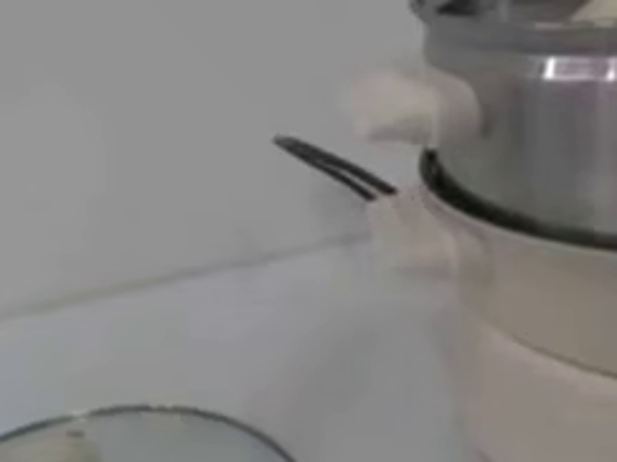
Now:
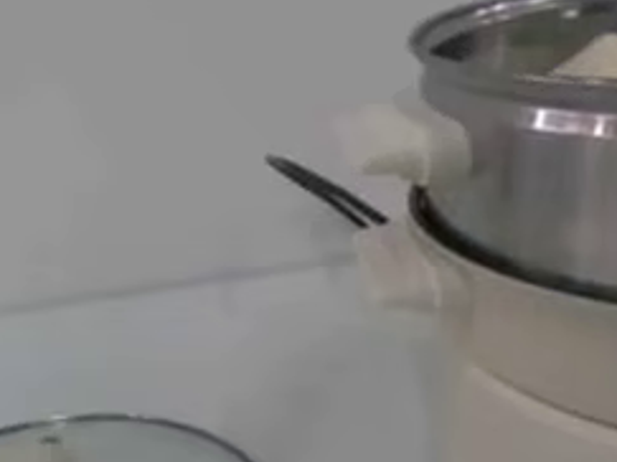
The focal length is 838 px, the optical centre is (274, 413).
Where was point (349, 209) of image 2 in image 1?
[356, 182]
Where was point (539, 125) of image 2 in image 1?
[549, 75]
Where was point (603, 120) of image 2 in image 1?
[615, 63]
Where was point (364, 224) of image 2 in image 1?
[372, 196]
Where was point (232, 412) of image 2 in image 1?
[254, 396]
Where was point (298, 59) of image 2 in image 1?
[300, 36]
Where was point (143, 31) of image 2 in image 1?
[142, 19]
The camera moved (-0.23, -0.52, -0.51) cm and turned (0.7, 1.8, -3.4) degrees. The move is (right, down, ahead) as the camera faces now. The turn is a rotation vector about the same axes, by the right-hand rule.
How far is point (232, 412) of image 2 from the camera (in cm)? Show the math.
In image 1: (254, 396)
Lens distortion: small
With the camera's turn undone = (254, 396) rotated by (-0.7, -1.8, 3.4) degrees = (228, 404)
Parallax in y = 404 − 412 = -8 px, too small to triangulate
Depth ≈ 53.0 cm
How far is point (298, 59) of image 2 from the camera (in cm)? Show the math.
In image 1: (300, 36)
Lens distortion: small
With the camera's turn undone = (300, 36) rotated by (-0.7, -1.8, 3.4) degrees = (295, 50)
Parallax in y = 50 − 59 = -9 px, too small to triangulate
Depth ≈ 61.8 cm
